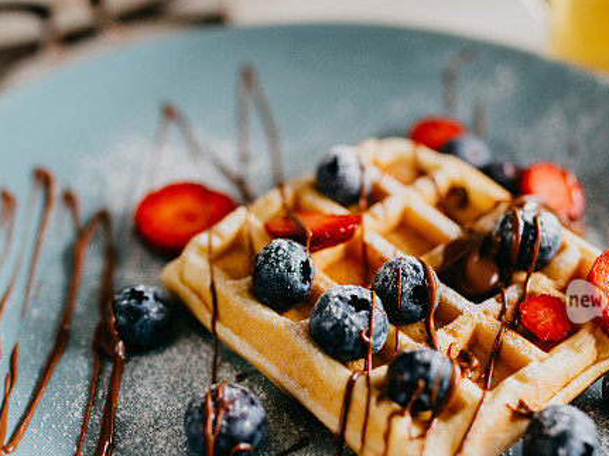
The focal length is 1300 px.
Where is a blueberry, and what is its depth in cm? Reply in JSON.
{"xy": [228, 422], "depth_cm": 30.9}
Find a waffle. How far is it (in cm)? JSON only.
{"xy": [464, 325], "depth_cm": 33.2}
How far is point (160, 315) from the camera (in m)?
0.347
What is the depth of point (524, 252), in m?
0.343
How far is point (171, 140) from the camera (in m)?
0.419
